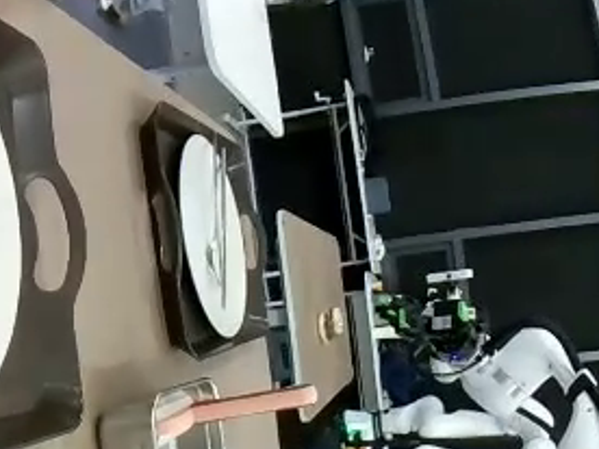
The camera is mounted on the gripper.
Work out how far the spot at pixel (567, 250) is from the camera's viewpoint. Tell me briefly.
4.57 m, roughly.

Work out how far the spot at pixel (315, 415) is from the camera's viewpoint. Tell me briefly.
2.22 m, roughly.

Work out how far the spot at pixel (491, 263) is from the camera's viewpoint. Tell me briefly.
4.69 m, roughly.

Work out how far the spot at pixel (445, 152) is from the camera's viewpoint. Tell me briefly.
4.82 m, roughly.

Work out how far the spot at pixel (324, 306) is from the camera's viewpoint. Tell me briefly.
2.70 m, roughly.

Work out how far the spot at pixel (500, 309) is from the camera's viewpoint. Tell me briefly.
4.65 m, roughly.

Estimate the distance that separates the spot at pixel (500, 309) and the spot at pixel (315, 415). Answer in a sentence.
It's about 2.70 m.

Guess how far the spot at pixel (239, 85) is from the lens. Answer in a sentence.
I'd estimate 1.41 m.

